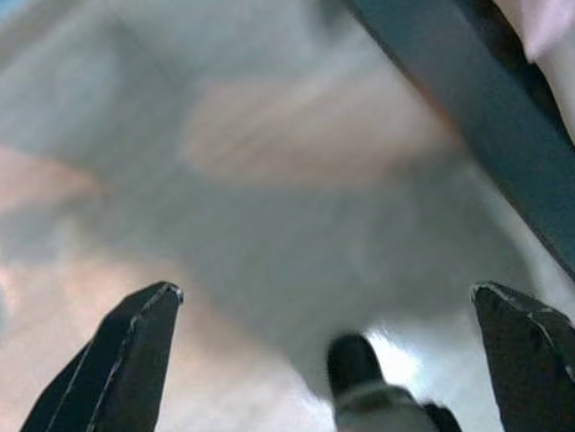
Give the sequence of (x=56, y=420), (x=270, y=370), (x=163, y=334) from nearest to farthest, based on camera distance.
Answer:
(x=56, y=420), (x=163, y=334), (x=270, y=370)

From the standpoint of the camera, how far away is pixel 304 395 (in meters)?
0.634

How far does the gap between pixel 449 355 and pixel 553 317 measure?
60.1 cm

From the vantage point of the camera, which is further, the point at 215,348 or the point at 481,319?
the point at 215,348

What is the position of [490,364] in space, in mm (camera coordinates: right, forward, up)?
(43, 107, -32)

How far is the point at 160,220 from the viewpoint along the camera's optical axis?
654 millimetres

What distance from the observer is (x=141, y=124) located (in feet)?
2.180

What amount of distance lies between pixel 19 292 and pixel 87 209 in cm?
13.4

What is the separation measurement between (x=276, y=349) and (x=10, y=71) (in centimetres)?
50.4

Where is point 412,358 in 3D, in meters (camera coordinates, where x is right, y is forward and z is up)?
(0.160, 0.641, -0.182)

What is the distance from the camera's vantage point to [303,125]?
0.668m

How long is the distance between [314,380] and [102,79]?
480mm

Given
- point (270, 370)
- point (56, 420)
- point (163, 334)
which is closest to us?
point (56, 420)

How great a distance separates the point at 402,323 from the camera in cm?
64.4

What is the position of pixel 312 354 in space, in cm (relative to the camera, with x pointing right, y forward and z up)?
(3.2, 63.9, -17.6)

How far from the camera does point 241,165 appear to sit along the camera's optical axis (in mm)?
662

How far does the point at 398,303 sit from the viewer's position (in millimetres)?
648

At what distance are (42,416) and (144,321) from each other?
0.89 inches

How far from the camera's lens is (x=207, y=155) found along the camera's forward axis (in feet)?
2.175

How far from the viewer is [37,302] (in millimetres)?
638

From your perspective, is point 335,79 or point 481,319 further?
point 335,79

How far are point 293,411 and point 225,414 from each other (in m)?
0.085
